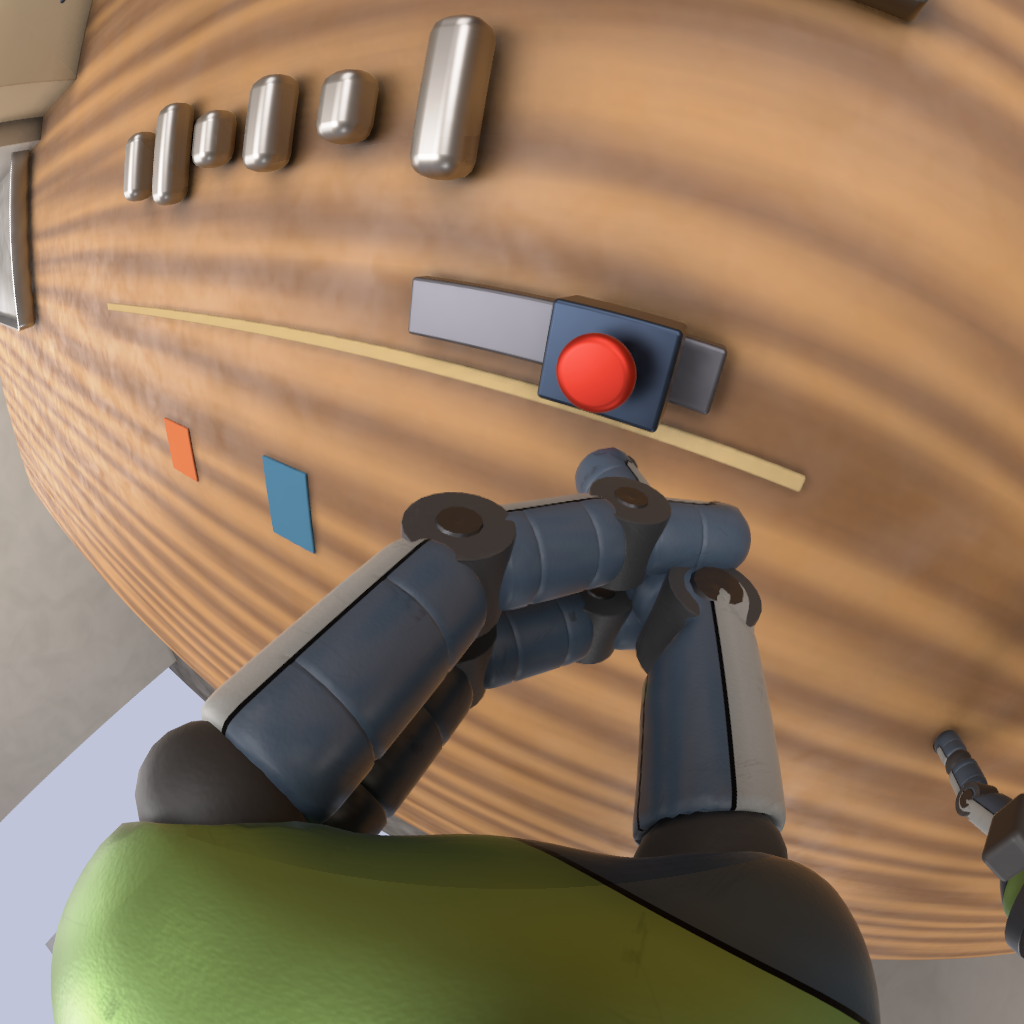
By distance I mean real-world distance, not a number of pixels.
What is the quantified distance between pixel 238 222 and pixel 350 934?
0.34m

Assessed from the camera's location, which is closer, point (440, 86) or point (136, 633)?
point (440, 86)

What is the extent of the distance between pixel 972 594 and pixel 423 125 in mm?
328

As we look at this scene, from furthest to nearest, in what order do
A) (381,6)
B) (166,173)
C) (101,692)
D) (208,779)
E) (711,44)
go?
(101,692) → (166,173) → (381,6) → (711,44) → (208,779)

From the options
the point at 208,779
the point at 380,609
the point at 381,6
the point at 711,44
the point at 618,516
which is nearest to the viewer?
the point at 208,779

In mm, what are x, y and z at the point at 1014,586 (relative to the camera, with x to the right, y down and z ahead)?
(251, 37, 143)

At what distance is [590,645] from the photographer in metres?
0.10

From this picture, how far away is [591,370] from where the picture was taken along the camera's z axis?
5.63 inches

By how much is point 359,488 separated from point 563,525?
0.24 meters

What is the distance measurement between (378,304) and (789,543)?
231mm

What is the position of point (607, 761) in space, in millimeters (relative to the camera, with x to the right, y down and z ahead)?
(71, 186, 320)

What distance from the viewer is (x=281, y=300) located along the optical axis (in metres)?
0.25

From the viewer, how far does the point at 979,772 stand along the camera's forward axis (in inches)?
5.70

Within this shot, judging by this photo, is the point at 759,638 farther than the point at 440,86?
Yes

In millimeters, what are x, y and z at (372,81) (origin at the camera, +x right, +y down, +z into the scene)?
(-65, -202, 154)

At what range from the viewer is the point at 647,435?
19.8cm

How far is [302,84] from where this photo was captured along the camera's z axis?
0.569ft

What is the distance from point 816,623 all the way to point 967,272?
0.18m

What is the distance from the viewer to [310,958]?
19 millimetres

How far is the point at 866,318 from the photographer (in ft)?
0.45

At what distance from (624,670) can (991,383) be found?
246mm

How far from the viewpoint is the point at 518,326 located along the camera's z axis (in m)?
0.19

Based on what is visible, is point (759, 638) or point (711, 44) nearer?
point (711, 44)
